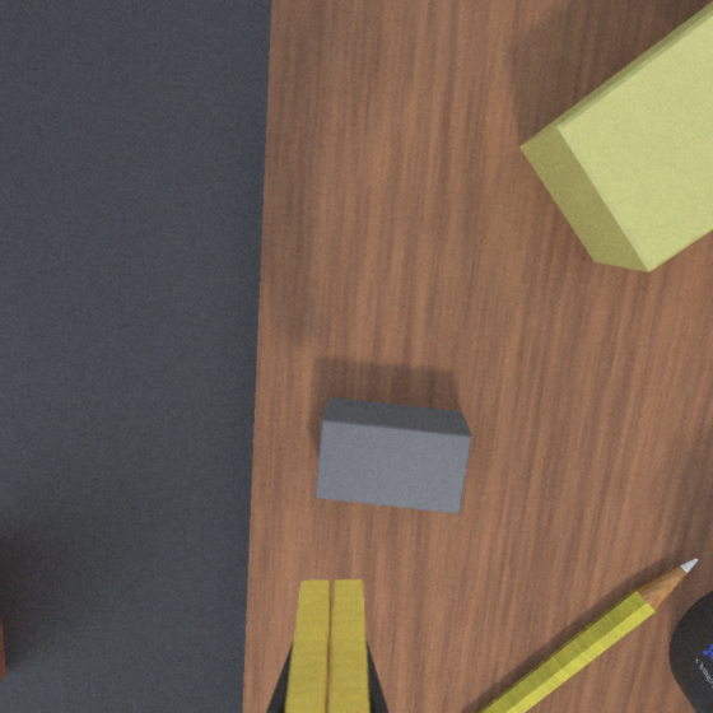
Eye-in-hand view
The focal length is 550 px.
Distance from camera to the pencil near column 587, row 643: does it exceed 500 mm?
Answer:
no
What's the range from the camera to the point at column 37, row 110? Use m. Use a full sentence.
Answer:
The point at column 37, row 110 sits 1.035 m from the camera.
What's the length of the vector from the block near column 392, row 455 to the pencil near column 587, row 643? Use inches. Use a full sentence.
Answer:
The block near column 392, row 455 and the pencil near column 587, row 643 sit about 4.5 in from each other.
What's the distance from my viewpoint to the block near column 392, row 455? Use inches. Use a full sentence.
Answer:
Measured from the camera, the block near column 392, row 455 is 7.0 in away.
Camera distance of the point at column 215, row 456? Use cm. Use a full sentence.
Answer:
From where the picture was taken, the point at column 215, row 456 is about 118.7 cm away.
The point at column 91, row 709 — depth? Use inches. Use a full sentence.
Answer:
The distance from the camera to the point at column 91, row 709 is 53.7 in.
